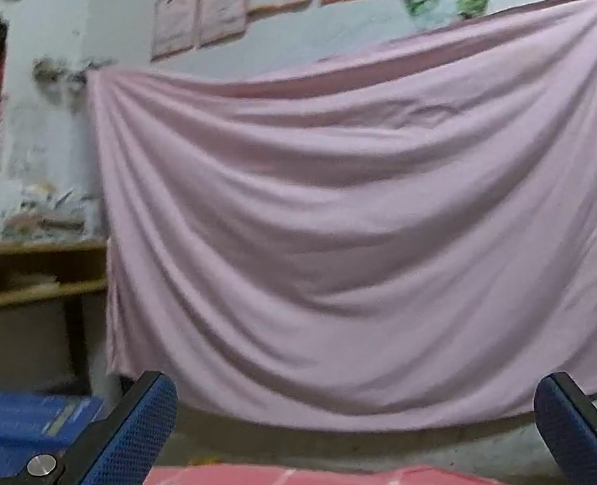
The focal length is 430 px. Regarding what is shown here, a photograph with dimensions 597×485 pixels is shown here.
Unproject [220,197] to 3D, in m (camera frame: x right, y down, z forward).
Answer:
(-0.222, -0.126, 1.193)

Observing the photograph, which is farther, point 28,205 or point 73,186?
point 73,186

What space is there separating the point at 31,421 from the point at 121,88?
4.272 feet

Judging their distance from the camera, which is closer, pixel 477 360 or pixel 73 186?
pixel 477 360

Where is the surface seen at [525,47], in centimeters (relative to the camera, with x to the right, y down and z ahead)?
(58.4, -52.6, 93.2)

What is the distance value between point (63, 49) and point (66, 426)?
5.414 feet

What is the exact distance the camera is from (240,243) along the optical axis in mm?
1184

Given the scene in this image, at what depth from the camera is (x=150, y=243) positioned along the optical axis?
1.272 meters

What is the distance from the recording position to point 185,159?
4.081 ft

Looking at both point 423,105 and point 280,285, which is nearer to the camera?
point 423,105

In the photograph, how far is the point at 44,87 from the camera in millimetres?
1373

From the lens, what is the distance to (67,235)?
1239 millimetres

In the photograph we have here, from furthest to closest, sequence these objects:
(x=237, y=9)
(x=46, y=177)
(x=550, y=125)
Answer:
(x=46, y=177)
(x=237, y=9)
(x=550, y=125)

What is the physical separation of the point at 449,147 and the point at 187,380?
3.225 ft

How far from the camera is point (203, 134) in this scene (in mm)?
1228

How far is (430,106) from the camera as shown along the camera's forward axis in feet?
3.343

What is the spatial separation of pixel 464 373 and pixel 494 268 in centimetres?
28.1

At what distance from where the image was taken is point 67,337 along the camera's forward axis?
1498 millimetres

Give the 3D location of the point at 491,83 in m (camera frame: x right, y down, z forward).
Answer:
(0.485, -0.416, 0.967)

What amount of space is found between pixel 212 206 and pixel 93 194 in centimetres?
57.4

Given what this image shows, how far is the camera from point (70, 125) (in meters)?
1.515

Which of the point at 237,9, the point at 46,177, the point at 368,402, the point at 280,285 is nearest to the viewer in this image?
the point at 368,402

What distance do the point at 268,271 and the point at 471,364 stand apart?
0.591 meters
